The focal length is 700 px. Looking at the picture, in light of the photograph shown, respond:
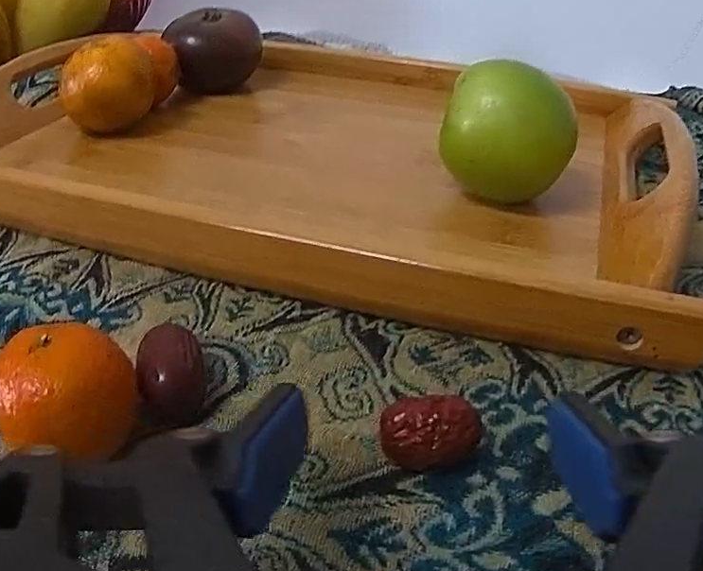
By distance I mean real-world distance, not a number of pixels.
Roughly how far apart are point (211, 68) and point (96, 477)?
1.157 feet

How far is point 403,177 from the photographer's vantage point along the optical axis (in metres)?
0.314

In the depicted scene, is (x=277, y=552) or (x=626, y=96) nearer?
(x=277, y=552)

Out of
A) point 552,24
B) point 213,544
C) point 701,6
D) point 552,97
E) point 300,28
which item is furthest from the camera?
point 300,28

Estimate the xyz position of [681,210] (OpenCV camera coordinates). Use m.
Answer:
(0.117, -0.026, 0.230)

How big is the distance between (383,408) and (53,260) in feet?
0.484

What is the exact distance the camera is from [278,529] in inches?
6.48

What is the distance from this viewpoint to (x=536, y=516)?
16.6 cm

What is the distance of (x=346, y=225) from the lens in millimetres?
274

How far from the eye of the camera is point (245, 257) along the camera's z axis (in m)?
0.238

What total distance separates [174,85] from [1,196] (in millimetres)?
144

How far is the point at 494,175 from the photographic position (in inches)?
10.64

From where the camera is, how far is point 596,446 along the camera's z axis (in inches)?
3.90

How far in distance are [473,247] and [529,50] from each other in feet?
1.375

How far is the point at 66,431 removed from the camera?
0.542 feet

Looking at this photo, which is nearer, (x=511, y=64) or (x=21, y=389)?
(x=21, y=389)

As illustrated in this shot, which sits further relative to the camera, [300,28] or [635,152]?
[300,28]

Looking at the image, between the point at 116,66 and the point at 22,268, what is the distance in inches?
4.91

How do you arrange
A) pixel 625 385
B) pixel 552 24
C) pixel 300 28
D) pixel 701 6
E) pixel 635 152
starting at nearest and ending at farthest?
1. pixel 625 385
2. pixel 635 152
3. pixel 701 6
4. pixel 552 24
5. pixel 300 28

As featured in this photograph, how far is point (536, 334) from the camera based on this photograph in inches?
8.46

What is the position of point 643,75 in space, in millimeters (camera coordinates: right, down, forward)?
(264, -190, 581)

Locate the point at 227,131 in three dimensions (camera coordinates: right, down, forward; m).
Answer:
(-0.065, -0.079, 0.357)

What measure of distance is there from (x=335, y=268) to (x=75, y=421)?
97 mm
